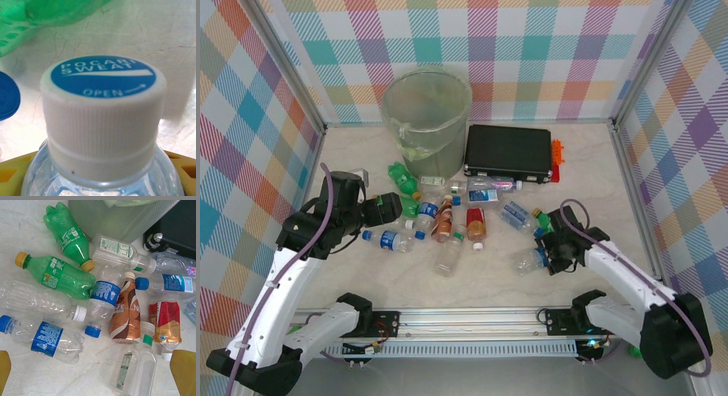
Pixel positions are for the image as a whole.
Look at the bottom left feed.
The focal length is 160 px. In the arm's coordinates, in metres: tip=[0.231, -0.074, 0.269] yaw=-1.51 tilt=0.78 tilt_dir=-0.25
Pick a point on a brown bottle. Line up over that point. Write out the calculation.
Brown bottle: at (125, 312)
Where the gripper would land: (56, 349)
Error right in the image ≈ 0.136 m
Error up in the image ≈ 0.070 m
Image right, in the arm's axes = (cos(yaw), sin(yaw)) = (cos(-1.51), sin(-1.51)) = (0.061, -0.998)
Image up, in the arm's axes = (-sin(yaw), cos(yaw)) = (0.998, 0.061)
Move = error right × image right + error up × image up = 0.136 × (0.061, -0.998) + 0.070 × (0.998, 0.061) = (0.078, -0.131) m
New position = tip + move = (0.231, -0.074) + (0.078, -0.131) = (0.309, -0.205) m
Distance to move = √(0.078² + (-0.131)²) = 0.152 m
Lined up before the move (within 0.02 m)? 0.152 ≥ 0.02, so no
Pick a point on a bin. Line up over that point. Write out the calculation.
Bin: at (124, 216)
Where the gripper would land: (56, 349)
Error right in the image ≈ 0.103 m
Error up in the image ≈ 0.234 m
Image right, in the arm's axes = (cos(yaw), sin(yaw)) = (cos(-1.51), sin(-1.51)) = (0.061, -0.998)
Image up, in the arm's axes = (-sin(yaw), cos(yaw)) = (0.998, 0.061)
Move = error right × image right + error up × image up = 0.103 × (0.061, -0.998) + 0.234 × (0.998, 0.061) = (0.240, -0.089) m
New position = tip + move = (0.231, -0.074) + (0.240, -0.089) = (0.471, -0.163) m
Distance to move = √(0.240² + (-0.089)²) = 0.256 m
Lined up before the move (within 0.02 m)? 0.256 ≥ 0.02, so no
